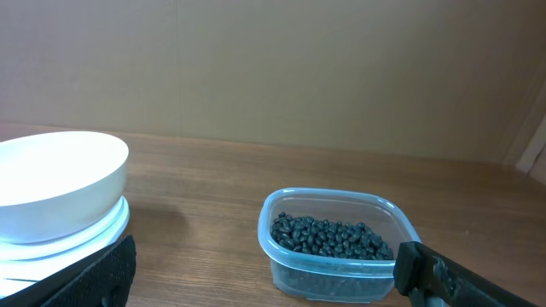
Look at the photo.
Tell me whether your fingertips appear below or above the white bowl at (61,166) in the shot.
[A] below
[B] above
[A] below
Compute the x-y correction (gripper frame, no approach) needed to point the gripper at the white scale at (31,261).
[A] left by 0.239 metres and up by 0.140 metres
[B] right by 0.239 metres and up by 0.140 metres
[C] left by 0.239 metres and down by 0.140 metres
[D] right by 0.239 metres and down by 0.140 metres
[C] left by 0.239 metres and down by 0.140 metres
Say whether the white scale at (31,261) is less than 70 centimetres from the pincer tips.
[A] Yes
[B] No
[A] Yes
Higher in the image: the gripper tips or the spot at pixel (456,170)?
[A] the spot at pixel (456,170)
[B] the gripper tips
[A] the spot at pixel (456,170)
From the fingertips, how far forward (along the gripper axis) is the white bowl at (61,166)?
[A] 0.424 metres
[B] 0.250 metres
[B] 0.250 metres
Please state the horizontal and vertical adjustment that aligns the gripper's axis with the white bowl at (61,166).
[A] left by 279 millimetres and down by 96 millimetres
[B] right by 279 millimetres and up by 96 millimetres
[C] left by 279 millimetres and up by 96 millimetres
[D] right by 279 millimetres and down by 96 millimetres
[A] left by 279 millimetres and down by 96 millimetres
